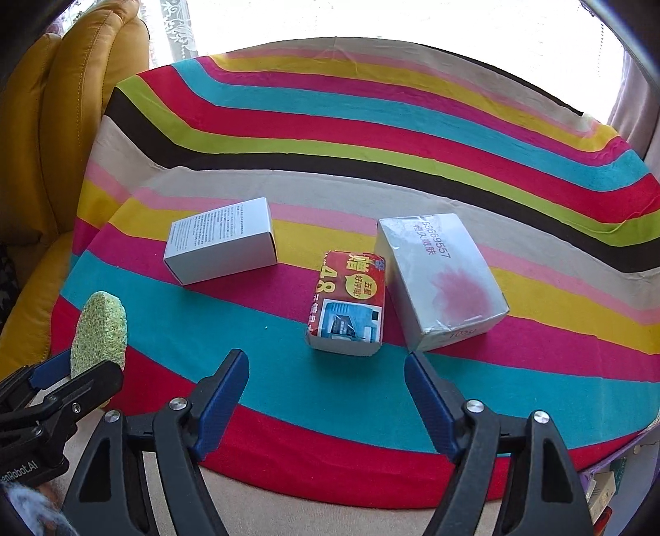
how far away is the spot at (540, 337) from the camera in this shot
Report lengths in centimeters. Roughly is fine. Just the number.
15
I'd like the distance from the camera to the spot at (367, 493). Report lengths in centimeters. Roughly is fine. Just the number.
10
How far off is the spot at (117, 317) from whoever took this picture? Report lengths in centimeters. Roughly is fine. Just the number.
11
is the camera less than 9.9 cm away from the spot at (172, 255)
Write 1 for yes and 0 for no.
0
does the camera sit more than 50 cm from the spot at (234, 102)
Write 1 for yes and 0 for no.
0
